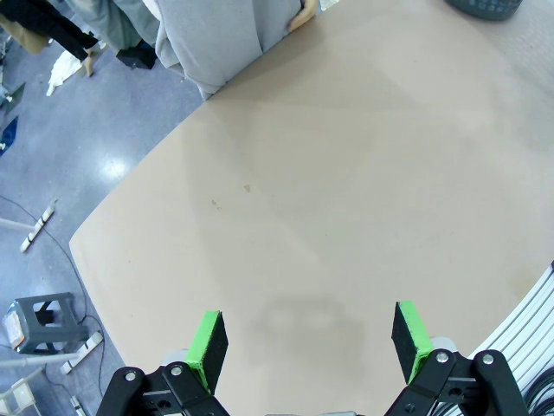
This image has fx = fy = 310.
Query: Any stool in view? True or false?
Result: True.
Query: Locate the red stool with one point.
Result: I'd need a view that shows the red stool, and this one doesn't.
